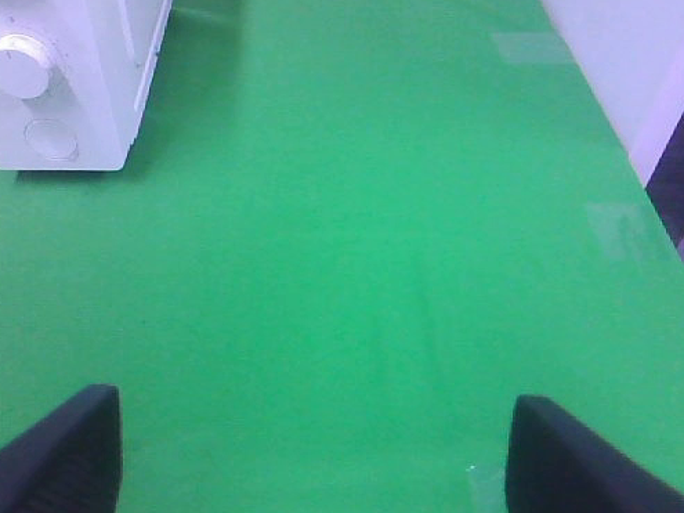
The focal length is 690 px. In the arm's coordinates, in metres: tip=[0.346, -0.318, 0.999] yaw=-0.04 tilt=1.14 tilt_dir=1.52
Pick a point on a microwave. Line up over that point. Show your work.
Microwave: pixel (61, 56)
Going straight down, the gripper lands: below the image
Error right in the image ≈ -0.155 m
Error up in the image ≈ 0.339 m
Image right, in the arm's axes = (cos(yaw), sin(yaw)) = (cos(-0.04), sin(-0.04)) = (0.999, -0.040)
Image up, in the arm's axes = (-sin(yaw), cos(yaw)) = (0.040, 0.999)
Move = error right × image right + error up × image up = -0.155 × (0.999, -0.040) + 0.339 × (0.040, 0.999) = (-0.141, 0.345) m
Goal = tip + move = (0.346, -0.318) + (-0.141, 0.345) = (0.205, 0.027) m
Distance to move = √((-0.141)² + 0.345²) = 0.373 m
Lined up before moving (within 0.02 m)? 0.373 ≥ 0.02, so no
